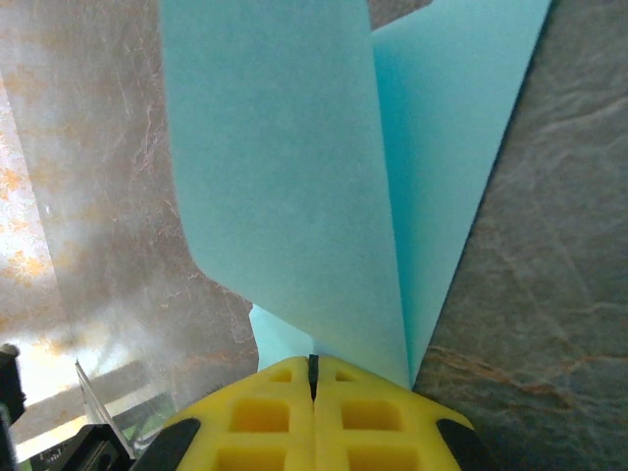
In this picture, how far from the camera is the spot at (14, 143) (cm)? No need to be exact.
approx. 58 cm
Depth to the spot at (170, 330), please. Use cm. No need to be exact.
approx. 19 cm
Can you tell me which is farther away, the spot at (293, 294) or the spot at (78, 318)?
the spot at (78, 318)
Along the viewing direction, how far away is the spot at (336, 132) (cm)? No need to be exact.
approx. 6 cm
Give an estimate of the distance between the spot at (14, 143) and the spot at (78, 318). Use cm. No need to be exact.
approx. 31 cm
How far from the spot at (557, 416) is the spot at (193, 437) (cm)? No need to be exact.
approx. 5 cm
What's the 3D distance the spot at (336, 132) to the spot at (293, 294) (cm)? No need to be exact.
approx. 3 cm
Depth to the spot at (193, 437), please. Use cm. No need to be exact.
approx. 6 cm
